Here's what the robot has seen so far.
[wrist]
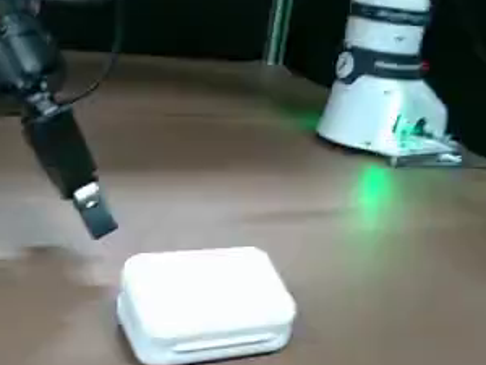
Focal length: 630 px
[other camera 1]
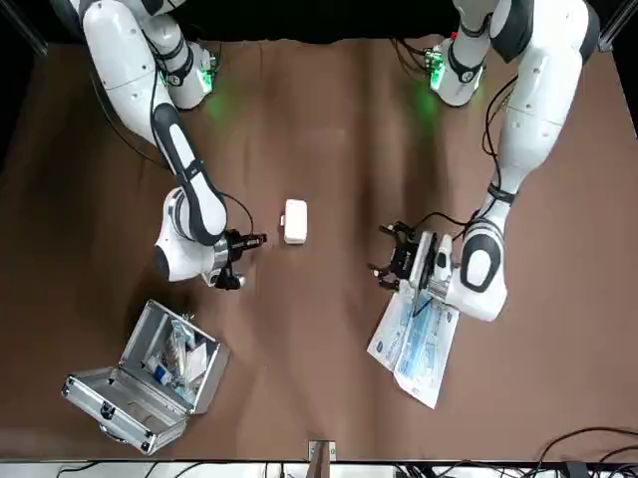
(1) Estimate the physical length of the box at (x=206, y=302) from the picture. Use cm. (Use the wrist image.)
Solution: 12.0 cm.
